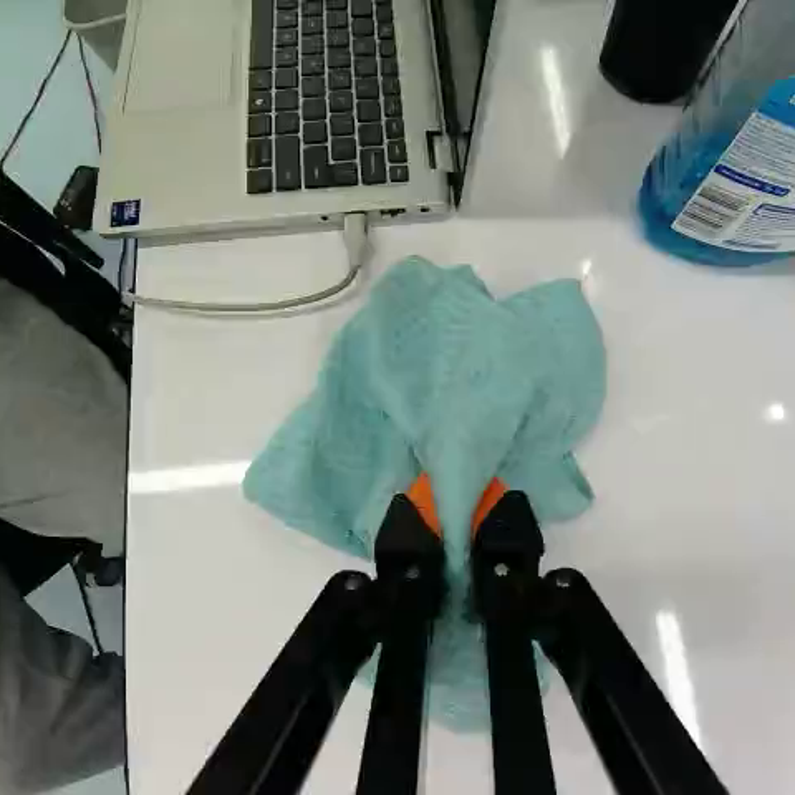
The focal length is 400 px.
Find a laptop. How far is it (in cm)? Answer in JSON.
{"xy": [197, 149], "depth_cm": 24.9}
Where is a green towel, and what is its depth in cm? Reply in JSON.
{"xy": [461, 363], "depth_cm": 15.8}
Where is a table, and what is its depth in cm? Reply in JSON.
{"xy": [774, 563], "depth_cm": 21.3}
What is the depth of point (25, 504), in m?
0.397
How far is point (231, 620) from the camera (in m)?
0.202
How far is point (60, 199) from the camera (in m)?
1.045
